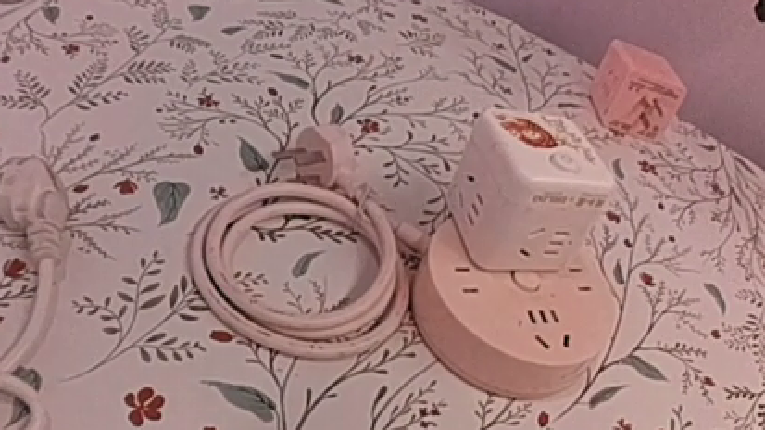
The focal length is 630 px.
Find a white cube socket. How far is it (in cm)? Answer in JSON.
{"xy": [532, 188], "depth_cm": 25.9}
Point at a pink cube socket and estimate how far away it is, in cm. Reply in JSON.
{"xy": [638, 93], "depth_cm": 48.2}
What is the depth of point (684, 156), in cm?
50.9
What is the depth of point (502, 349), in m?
0.260
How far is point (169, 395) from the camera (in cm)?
23.7
